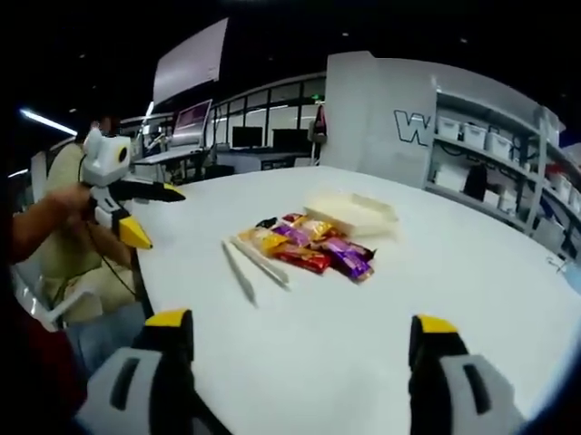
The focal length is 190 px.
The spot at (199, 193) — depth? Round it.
The depth is 53 centimeters.
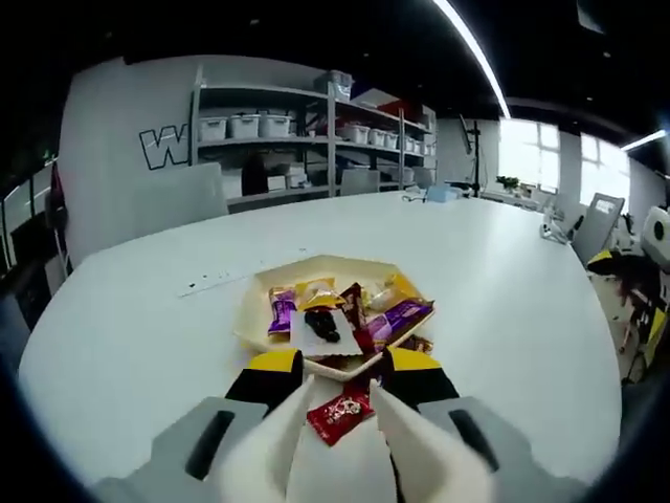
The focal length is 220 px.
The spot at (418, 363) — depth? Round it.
The depth is 8 centimeters.
